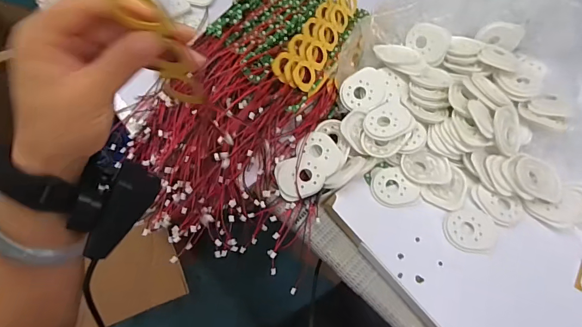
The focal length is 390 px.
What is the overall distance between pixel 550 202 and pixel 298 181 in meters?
0.283

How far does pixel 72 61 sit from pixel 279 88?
26.8 cm

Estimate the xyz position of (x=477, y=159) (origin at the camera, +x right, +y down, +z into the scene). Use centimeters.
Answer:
(21.8, -0.5, 45.3)

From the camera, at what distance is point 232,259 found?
1.134 meters

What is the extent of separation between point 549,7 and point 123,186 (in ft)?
1.803

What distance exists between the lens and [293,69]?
0.469 m

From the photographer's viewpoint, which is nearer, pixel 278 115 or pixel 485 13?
pixel 278 115

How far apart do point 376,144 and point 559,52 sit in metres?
0.310

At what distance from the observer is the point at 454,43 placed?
1.687ft

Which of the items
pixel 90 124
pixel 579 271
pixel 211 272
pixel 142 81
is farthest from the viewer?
pixel 211 272

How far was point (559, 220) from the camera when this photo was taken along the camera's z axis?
43.8 centimetres

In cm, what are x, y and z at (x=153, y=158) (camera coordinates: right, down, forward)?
(-16.0, -0.5, 45.2)

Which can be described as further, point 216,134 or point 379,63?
point 379,63

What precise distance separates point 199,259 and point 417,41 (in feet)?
2.858

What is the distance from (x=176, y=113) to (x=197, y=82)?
1.74 inches

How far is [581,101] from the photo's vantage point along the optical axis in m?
0.478

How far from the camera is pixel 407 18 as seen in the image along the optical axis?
0.548m

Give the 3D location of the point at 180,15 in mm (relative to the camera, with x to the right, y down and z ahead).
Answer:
(-162, -218, 570)

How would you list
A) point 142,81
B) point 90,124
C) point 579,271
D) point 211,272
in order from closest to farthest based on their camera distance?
1. point 90,124
2. point 579,271
3. point 142,81
4. point 211,272

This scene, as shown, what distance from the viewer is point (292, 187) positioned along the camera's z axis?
460 mm

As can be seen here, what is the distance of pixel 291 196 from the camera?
0.461m

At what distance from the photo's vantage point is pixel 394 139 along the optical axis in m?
0.458

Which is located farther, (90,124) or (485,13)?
(485,13)
